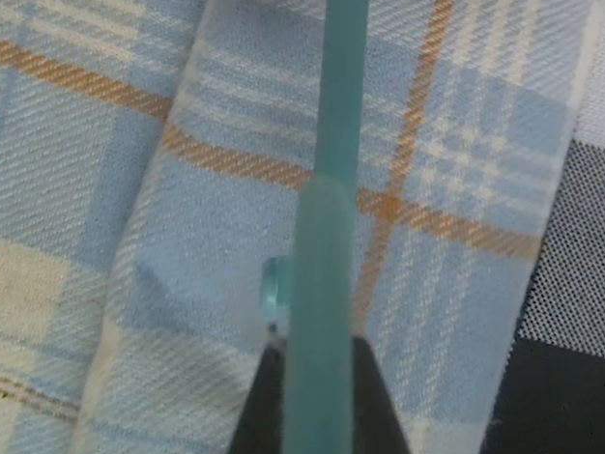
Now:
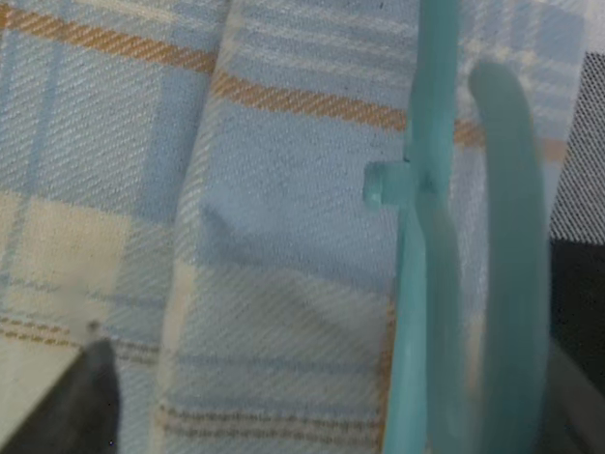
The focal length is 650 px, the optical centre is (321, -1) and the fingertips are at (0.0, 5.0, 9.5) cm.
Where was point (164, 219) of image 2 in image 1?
[103, 269]
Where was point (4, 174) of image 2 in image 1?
out of view
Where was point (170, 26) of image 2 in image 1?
[129, 66]
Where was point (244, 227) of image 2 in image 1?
[179, 291]
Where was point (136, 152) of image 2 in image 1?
[81, 193]
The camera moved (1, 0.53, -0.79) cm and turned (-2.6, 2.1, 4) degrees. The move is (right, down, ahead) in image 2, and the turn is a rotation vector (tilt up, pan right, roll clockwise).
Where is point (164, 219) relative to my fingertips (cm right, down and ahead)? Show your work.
Same point in image 1: (103, 269)
Lens distortion: small, but non-square pixels can throw off triangulation
Depth by eye ≈ 22.9 cm
Right of the camera ≈ -5.5 cm
Down from the camera ≈ 7.3 cm
Offset = (right, down, depth) - fingertips = (-5.5, 7.3, 22.9) - (0.0, 5.0, 9.5) = (-5.5, 2.3, 13.4) cm
Between the fingers? no
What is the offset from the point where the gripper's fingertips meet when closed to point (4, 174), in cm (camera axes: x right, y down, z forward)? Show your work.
Same point in image 1: out of view, so can't triangulate
Depth by eye ≈ 22.2 cm
Right of the camera ≈ -10.8 cm
Down from the camera ≈ 5.6 cm
Offset = (right, down, depth) - fingertips = (-10.8, 5.6, 22.2) - (0.0, 5.0, 9.5) = (-10.8, 0.6, 12.7) cm
Between the fingers? no
